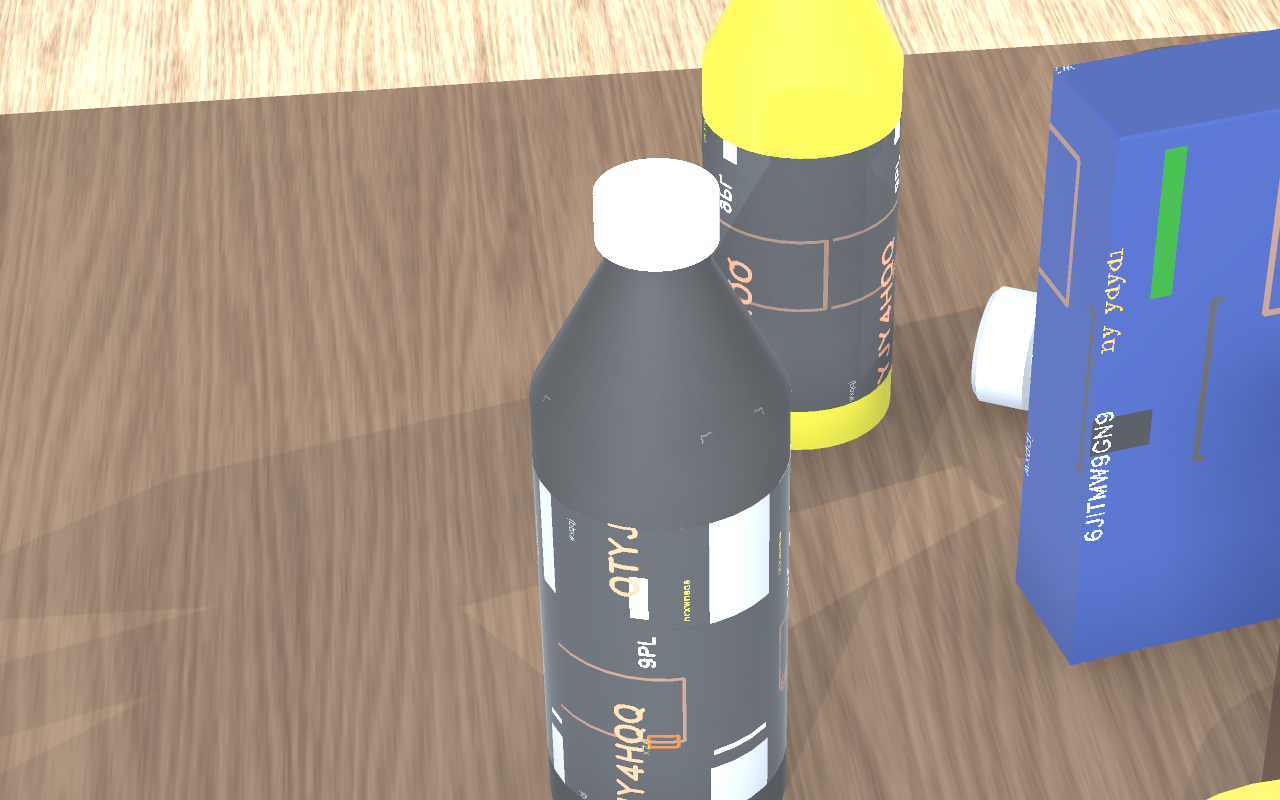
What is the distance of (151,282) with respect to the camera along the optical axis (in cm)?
97.9

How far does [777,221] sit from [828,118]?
0.039 meters

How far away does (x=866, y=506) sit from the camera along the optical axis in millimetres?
867

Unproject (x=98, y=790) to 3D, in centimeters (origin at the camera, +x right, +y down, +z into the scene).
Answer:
(-14.9, 10.8, 77.1)

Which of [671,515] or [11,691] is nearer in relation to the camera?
[671,515]

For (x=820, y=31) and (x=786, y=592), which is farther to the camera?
(x=820, y=31)

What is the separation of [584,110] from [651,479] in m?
0.422

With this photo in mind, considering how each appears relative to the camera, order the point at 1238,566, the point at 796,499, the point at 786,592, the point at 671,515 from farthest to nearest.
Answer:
the point at 796,499 > the point at 1238,566 > the point at 786,592 > the point at 671,515

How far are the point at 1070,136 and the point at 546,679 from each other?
0.198 m

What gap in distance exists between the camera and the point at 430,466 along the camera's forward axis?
0.888 m

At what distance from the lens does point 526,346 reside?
94.2 centimetres

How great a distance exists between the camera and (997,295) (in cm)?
89.3

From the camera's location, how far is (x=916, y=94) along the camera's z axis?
1075 millimetres

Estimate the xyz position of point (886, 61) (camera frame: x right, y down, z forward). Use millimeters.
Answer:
(73, -100, 828)

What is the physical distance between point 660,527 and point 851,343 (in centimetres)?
21.0

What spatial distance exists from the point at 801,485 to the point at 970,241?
0.155 meters

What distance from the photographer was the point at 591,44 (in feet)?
8.899

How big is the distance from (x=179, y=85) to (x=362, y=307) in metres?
1.755

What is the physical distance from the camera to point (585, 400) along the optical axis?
26.42 inches

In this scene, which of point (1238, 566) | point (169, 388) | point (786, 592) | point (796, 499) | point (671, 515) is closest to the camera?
point (671, 515)

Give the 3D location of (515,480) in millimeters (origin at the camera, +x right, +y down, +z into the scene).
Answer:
(-39, 25, 881)

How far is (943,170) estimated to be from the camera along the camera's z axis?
1029 millimetres
